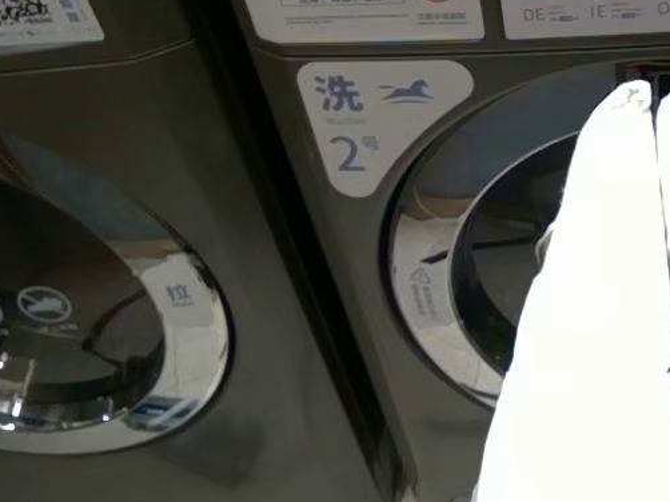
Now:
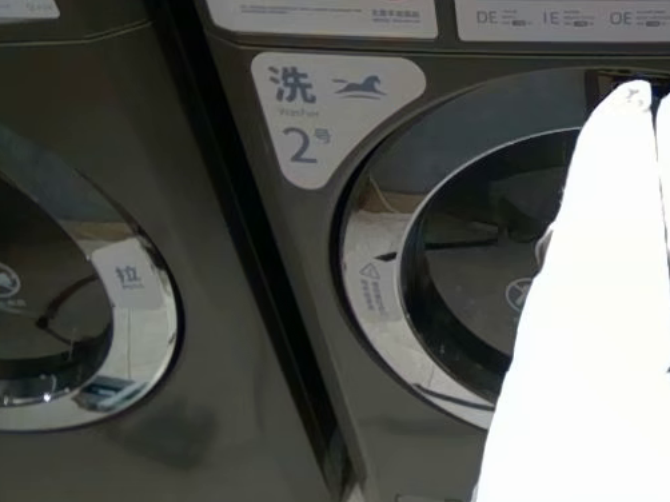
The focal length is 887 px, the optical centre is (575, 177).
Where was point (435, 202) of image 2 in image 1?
[483, 203]
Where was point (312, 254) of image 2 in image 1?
[361, 262]
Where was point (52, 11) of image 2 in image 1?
[97, 34]
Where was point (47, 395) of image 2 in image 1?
[105, 417]
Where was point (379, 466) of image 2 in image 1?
[430, 469]
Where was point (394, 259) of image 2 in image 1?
[442, 262]
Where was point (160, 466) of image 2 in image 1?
[214, 482]
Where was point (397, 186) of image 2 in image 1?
[441, 190]
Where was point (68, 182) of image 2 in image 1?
[116, 203]
